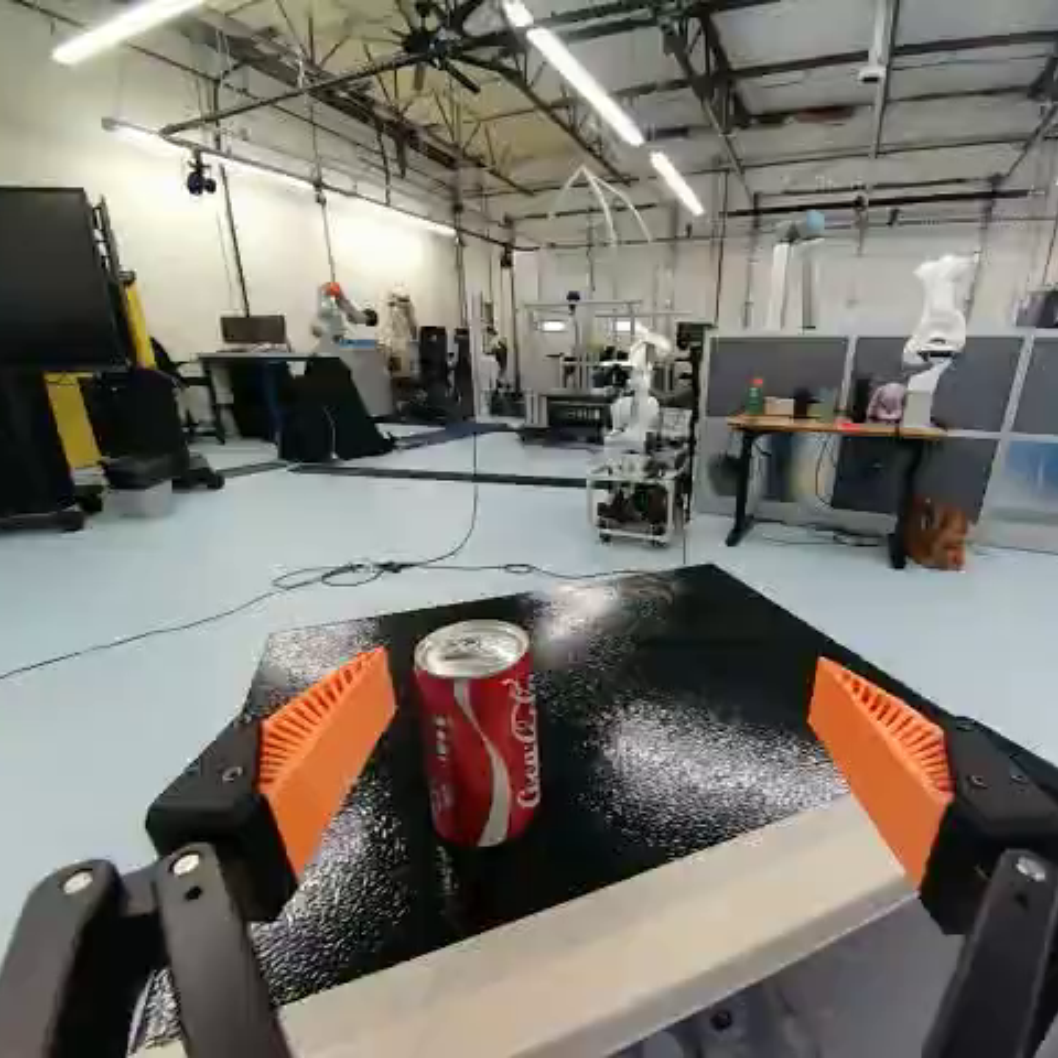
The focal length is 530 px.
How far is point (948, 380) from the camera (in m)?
3.024
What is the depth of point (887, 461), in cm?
321.7
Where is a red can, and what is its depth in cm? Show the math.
Position in the image: (481, 741)
Endpoints: (423, 738), (537, 728)
Apparent span = √((537 − 423)² + (738 − 728)²) = 114 px
Real span ≈ 6.6 cm
Distance from the camera = focal length × real span / apparent span = 530 × 6.6 / 114 = 30.7 cm
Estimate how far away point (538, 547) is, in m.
3.001
